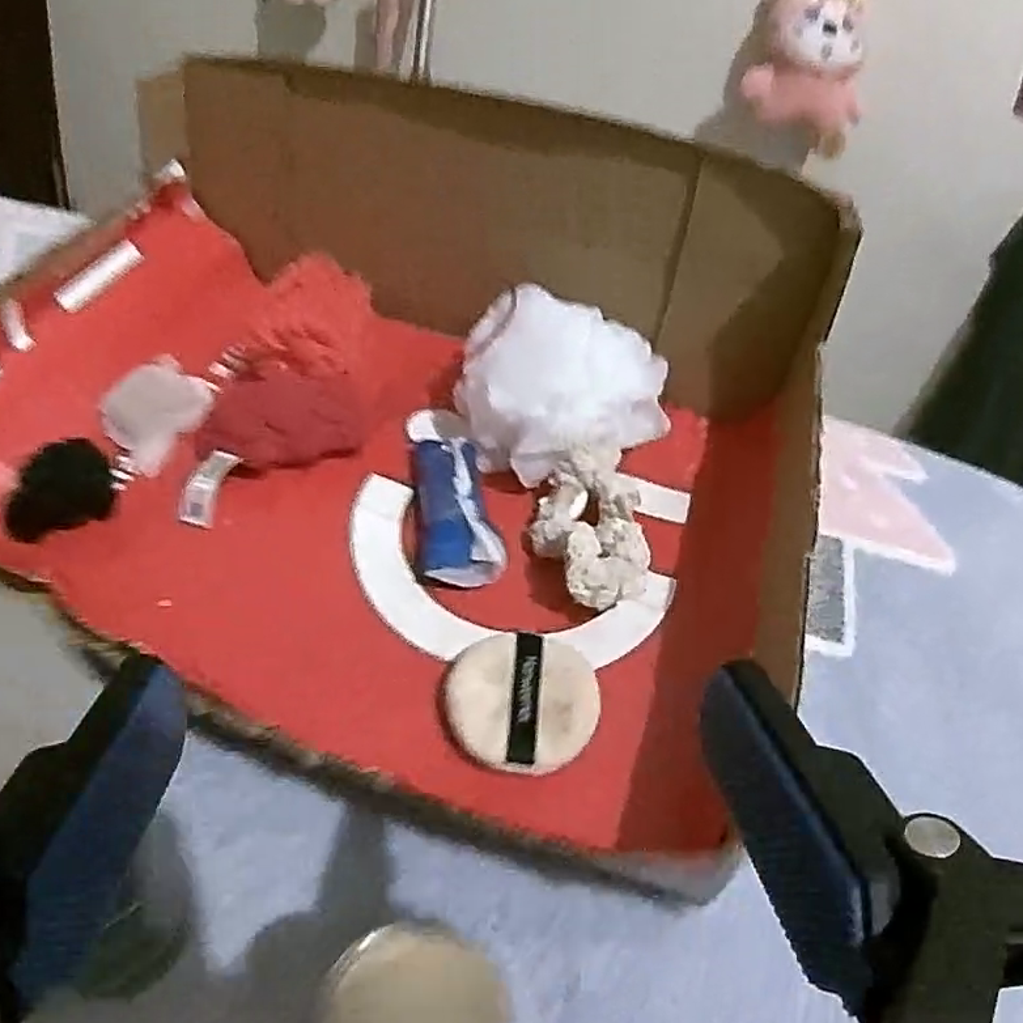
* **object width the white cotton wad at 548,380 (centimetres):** 8.6
